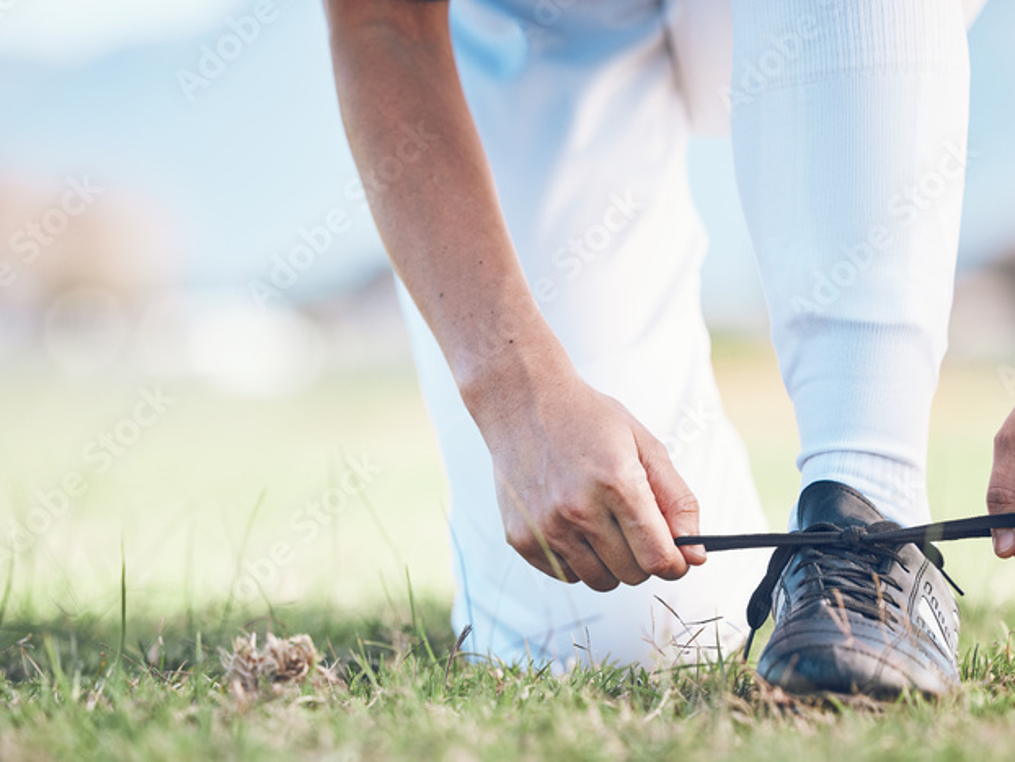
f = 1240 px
Q: Hey, how wide's the black shoe, in cm? Leave out the unit.
A: 11
Q: Estimate depth: the black shoe. [cm] Leave out the unit.
A: 63
